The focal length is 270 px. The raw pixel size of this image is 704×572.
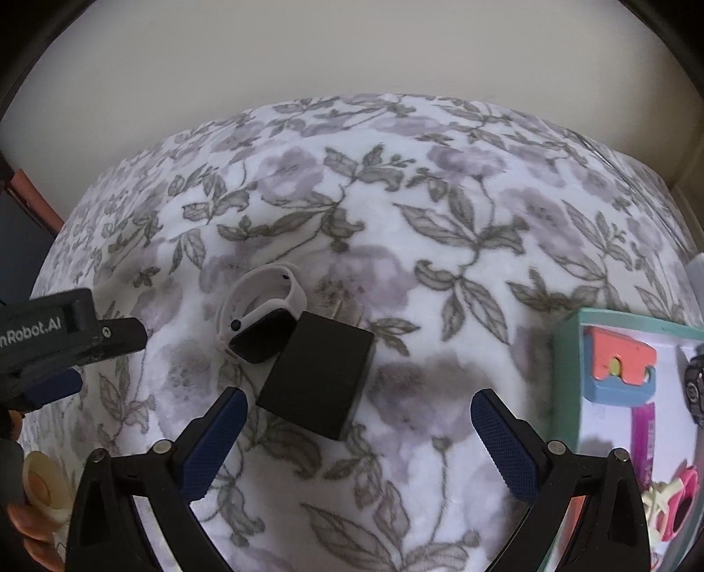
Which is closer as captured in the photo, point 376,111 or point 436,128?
point 436,128

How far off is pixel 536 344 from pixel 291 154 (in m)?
0.251

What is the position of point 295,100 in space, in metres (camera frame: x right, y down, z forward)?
(-0.086, -0.294, 0.288)

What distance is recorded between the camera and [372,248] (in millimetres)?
167

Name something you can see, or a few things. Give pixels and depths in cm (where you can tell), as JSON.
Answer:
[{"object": "floral blanket", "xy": [440, 273], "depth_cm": 15.4}, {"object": "dark toy car", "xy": [694, 387]}, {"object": "black cube-shaped charger", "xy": [317, 378], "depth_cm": 11.3}, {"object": "white-strapped smartwatch", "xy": [260, 317], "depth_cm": 12.3}, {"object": "purple stick", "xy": [643, 435]}, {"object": "teal-rimmed tray", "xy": [567, 374], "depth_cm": 10.4}]

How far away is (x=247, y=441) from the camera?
128 millimetres

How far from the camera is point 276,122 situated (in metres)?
0.263

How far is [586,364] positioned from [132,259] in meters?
0.377

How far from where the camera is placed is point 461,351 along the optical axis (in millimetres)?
135

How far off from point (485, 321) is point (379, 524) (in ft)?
0.402

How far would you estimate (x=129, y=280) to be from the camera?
0.191m

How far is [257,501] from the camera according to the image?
113 millimetres

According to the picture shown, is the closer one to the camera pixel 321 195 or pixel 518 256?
pixel 518 256

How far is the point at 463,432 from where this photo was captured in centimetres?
11.8

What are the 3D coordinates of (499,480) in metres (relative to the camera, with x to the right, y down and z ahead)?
(0.073, 0.087, 0.104)

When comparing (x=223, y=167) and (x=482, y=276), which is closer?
(x=482, y=276)

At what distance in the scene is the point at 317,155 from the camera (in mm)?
213

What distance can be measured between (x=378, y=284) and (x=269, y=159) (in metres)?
0.173
